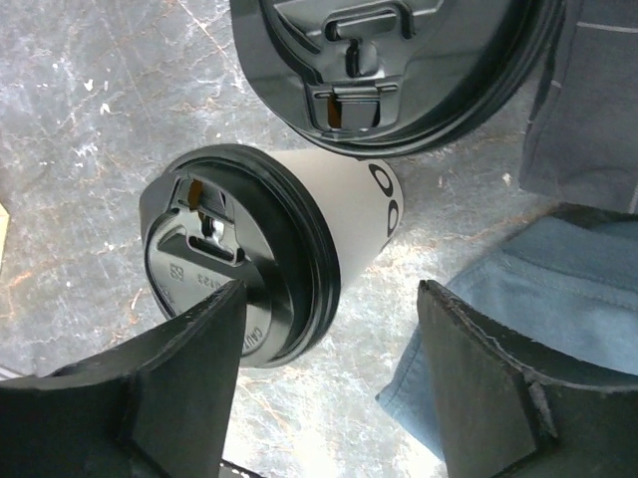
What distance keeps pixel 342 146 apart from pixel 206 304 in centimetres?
5.7

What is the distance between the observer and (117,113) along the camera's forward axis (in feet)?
1.147

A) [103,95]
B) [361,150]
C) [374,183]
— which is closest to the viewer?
[361,150]

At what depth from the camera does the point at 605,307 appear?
160 millimetres

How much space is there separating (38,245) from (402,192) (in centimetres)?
43.7

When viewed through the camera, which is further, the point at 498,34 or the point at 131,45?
the point at 131,45

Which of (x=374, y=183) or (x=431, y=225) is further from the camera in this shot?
(x=431, y=225)

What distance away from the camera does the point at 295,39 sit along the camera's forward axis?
0.382 ft

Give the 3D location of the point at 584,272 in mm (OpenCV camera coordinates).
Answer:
(109, 14, 171)

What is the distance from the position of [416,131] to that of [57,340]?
570 millimetres

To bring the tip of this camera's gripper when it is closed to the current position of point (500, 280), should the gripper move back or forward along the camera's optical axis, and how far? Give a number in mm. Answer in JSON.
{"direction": "forward", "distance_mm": 45}

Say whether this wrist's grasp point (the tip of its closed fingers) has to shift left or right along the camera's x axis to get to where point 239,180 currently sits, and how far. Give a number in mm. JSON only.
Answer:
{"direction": "left", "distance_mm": 30}

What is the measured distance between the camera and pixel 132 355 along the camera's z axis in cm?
8.4

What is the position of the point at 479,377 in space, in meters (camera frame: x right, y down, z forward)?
(0.033, 0.028, 0.086)

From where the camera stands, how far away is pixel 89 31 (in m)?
0.339

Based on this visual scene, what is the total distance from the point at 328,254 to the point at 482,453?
78 mm

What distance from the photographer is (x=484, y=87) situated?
0.322ft

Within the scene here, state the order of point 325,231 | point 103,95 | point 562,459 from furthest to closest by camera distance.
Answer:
point 103,95 → point 325,231 → point 562,459

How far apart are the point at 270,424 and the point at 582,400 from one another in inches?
13.66

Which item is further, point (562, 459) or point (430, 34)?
point (430, 34)

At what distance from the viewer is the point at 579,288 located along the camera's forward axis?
169 millimetres

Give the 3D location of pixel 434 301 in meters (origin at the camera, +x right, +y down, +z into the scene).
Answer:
(0.034, 0.018, 0.124)

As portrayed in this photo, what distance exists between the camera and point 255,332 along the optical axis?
154mm

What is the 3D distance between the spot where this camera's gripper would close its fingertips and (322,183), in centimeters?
3.8

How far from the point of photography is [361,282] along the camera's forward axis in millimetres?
271

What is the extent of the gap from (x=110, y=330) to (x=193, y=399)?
16.26 inches

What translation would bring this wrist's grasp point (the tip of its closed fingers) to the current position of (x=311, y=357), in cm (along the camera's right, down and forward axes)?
(-0.9, 6.8, 16.3)
